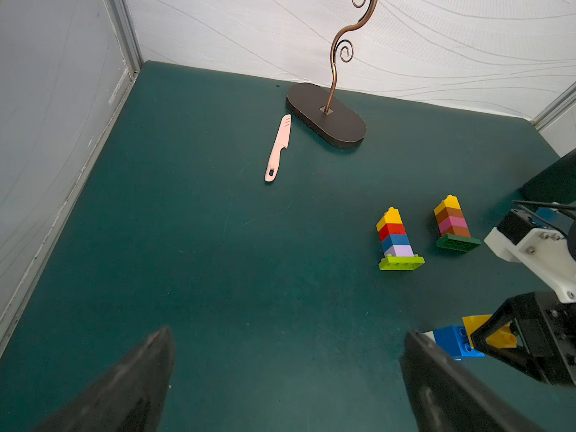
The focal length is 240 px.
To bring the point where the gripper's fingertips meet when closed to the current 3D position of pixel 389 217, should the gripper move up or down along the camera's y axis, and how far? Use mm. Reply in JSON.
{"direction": "up", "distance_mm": 47}

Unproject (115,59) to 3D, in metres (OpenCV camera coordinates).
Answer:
(-0.388, -0.329, 0.534)

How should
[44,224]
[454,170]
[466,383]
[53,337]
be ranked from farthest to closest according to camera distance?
[454,170]
[44,224]
[53,337]
[466,383]

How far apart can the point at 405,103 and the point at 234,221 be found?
57.8 centimetres

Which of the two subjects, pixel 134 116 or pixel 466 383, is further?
pixel 134 116

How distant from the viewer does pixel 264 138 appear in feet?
1.684

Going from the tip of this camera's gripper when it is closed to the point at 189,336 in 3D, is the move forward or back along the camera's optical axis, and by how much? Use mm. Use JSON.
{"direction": "forward", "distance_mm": 215}

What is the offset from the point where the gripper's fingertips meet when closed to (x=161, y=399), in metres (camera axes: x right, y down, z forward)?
(-0.047, 0.016, -0.005)

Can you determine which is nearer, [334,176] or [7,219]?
[7,219]

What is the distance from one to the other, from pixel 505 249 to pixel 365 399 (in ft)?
0.757

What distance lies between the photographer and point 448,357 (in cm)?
7.5

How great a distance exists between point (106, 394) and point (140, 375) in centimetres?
1.1

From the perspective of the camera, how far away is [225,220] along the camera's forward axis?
1.316 feet

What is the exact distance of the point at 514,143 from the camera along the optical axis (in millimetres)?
654

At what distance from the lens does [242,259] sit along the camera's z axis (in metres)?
0.372

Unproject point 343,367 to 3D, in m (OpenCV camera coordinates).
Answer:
(0.072, 0.184, 0.320)

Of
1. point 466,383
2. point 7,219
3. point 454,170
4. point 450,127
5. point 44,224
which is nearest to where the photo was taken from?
point 466,383

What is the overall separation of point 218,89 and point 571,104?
3.204 feet

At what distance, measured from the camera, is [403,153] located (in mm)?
558

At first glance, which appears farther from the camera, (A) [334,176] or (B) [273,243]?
(A) [334,176]

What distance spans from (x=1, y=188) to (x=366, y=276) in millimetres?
517

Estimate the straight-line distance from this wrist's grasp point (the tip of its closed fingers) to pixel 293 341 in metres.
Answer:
0.254

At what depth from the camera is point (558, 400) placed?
34.1 centimetres

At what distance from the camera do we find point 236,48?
57.4cm

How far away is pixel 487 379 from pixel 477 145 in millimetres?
522

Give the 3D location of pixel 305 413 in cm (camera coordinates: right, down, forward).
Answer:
(2.1, 21.8, 29.1)

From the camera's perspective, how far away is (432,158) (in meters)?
0.565
